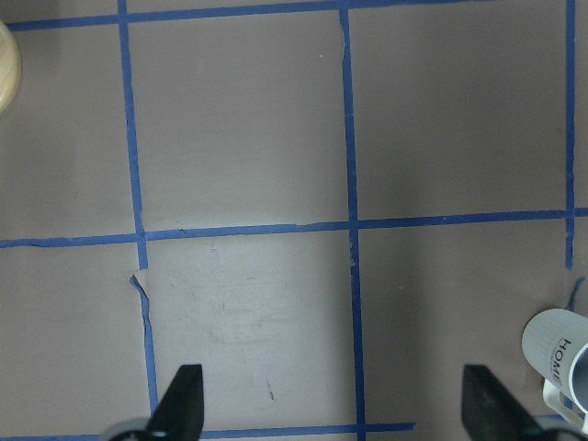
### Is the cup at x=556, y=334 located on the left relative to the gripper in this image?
No.

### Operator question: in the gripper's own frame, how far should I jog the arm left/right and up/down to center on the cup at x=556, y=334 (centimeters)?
Right 25.5 centimeters, down 8.8 centimeters.

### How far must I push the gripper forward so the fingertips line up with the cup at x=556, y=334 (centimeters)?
26.8 centimeters.

